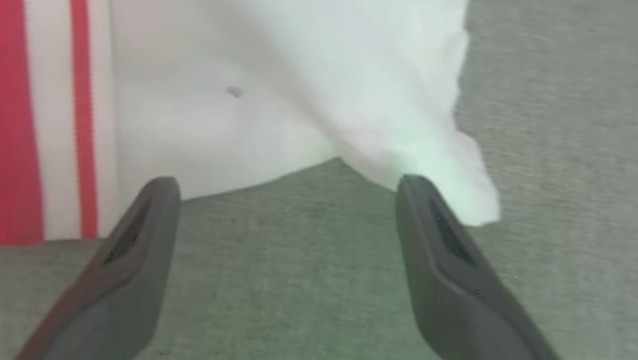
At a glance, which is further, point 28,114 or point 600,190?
point 600,190

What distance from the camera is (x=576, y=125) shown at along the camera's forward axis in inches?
7.74

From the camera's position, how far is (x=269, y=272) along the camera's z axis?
0.508ft

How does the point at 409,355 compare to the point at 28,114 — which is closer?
the point at 28,114

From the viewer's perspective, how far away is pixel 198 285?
0.148 m

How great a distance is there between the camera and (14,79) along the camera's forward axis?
11.7 centimetres

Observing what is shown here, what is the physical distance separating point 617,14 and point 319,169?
14.0 centimetres

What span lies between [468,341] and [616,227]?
0.144m

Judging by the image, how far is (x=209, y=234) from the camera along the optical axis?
15.0 centimetres

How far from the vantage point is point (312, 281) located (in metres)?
0.159

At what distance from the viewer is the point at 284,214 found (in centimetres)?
15.7

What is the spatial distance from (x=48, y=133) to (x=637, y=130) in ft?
0.654

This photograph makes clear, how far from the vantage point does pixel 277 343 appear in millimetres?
156

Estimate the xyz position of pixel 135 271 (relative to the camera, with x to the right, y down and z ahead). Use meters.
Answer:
(-0.028, 0.014, 0.083)

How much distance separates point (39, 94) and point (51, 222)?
30mm

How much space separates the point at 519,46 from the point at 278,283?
117 mm

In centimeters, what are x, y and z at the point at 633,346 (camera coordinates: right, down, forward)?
(10.4, 5.5, 19.6)

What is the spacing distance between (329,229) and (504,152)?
0.222 ft

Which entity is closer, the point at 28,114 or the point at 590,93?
the point at 28,114

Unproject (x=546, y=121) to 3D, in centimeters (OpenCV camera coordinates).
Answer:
(7.8, -2.0, 19.2)

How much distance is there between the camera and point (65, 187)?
0.406 feet
